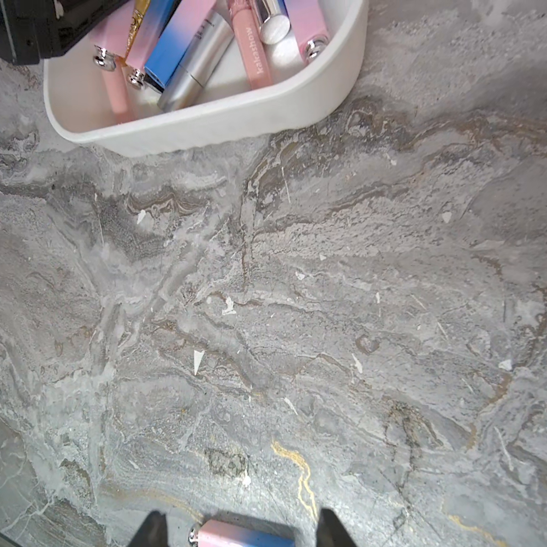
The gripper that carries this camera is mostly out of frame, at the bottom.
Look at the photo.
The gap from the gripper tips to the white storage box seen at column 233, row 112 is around 21 cm.
